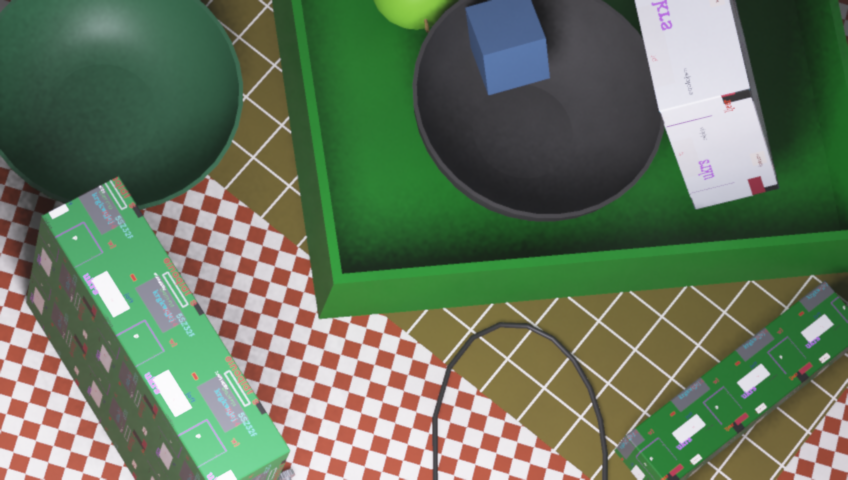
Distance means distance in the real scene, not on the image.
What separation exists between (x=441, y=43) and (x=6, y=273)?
1.153 ft

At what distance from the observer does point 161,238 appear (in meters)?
2.40

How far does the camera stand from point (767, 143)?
2398mm

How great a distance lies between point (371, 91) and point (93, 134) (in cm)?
20.5

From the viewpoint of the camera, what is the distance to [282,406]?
2369mm

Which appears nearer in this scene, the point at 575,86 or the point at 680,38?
the point at 680,38

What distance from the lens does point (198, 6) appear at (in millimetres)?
2406

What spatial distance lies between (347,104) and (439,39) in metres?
0.08

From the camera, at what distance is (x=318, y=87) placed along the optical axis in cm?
245.4

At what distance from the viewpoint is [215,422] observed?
7.132 feet

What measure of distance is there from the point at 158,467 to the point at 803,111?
0.58 metres

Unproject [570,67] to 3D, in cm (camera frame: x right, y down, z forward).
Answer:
(10.7, -12.6, 247.8)

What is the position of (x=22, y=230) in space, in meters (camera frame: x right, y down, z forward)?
(-0.281, -0.007, 2.381)

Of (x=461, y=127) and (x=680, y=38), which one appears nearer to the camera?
(x=680, y=38)

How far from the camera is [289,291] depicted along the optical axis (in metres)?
2.40

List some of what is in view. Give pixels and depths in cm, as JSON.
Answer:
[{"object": "bowl", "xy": [116, 95], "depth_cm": 242.4}]

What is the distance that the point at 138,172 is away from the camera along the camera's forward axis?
240.4 centimetres
